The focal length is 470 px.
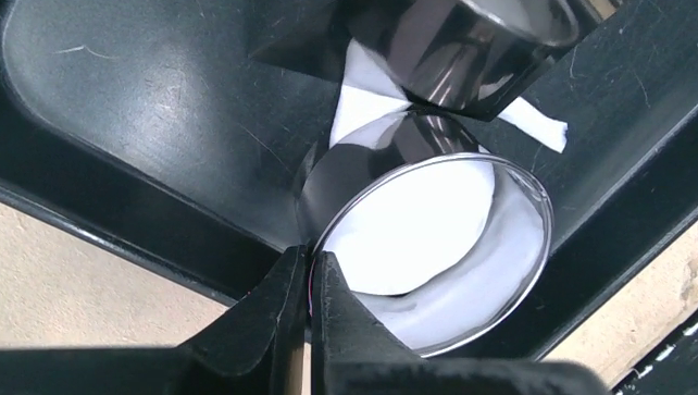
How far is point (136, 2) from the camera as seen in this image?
0.423 feet

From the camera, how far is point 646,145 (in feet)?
0.61

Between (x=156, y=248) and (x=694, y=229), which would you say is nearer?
(x=156, y=248)

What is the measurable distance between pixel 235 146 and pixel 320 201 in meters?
0.04

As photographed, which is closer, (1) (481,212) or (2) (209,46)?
(2) (209,46)

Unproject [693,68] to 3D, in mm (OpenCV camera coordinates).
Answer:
(128, -48, 174)

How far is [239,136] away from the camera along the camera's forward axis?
0.15 metres

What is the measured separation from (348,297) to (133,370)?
71 mm

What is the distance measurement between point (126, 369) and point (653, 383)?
0.31 metres

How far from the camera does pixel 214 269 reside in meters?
0.15

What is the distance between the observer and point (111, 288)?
0.565 feet

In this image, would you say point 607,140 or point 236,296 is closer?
point 236,296

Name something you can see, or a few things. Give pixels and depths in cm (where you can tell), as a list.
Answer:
- white round dumpling wrapper (418,226): 15.7 cm
- shiny metal ring cutter (521,275)

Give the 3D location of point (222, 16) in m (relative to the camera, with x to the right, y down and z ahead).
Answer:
(-0.038, -0.053, 0.135)

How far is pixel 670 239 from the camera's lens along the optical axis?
178mm

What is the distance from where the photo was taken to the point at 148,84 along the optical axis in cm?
14.0

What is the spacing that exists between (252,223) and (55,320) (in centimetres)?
8.5

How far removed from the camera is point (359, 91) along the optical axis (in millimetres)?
147
